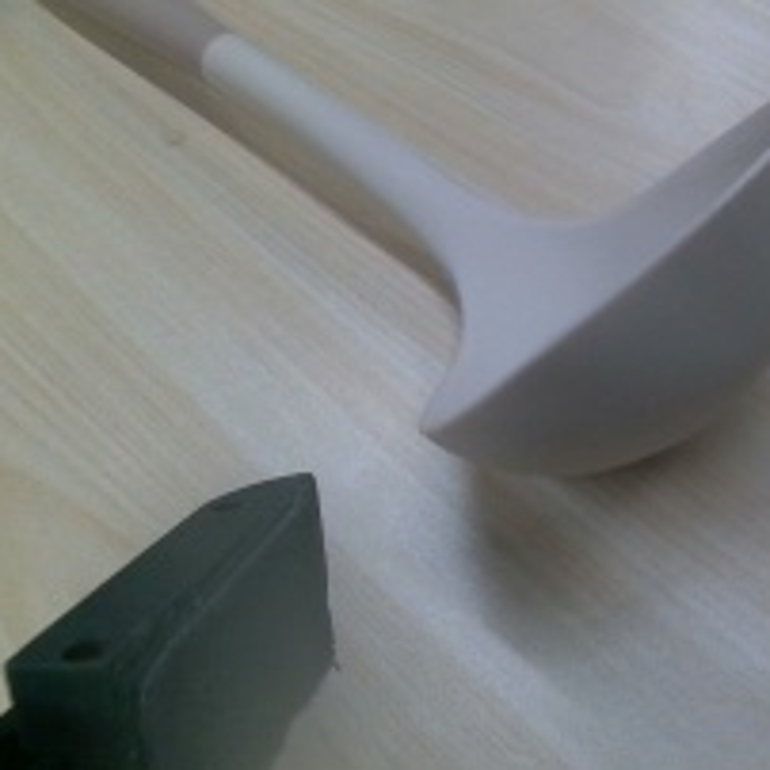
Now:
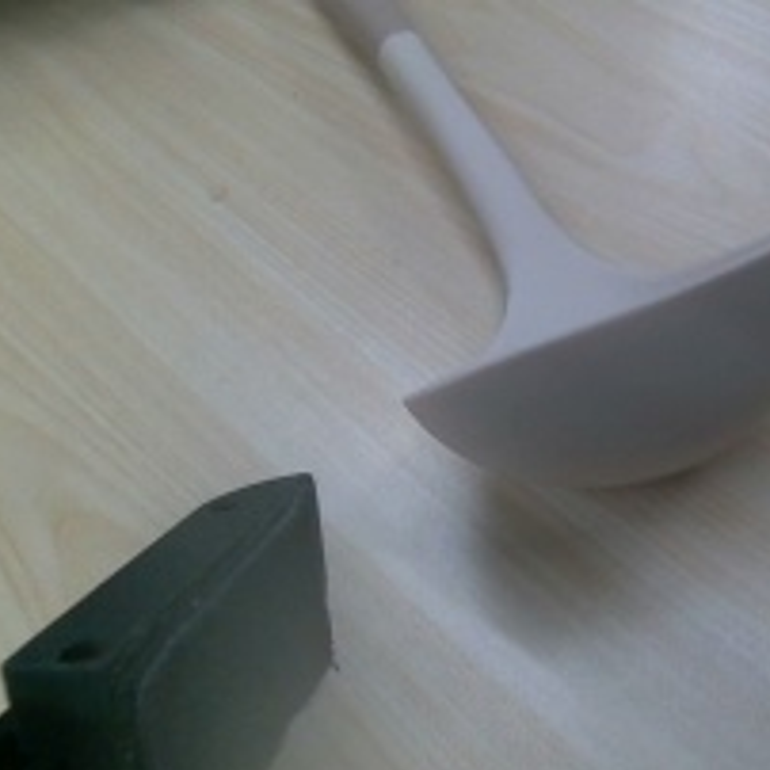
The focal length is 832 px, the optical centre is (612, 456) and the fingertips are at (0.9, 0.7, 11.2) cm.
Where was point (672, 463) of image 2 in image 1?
[663, 438]
